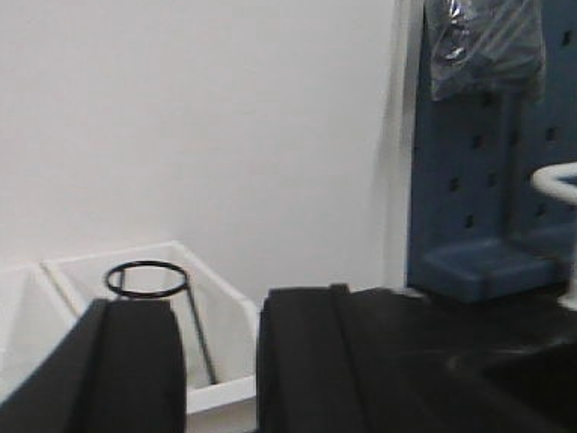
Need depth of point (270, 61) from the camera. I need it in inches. 33.3 inches.
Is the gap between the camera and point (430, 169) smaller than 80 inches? Yes.
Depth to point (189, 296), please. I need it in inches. 28.6 inches.
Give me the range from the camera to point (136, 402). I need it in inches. 3.6 inches.
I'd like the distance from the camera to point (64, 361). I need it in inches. 3.7 inches.
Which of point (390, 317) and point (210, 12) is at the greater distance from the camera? Point (390, 317).
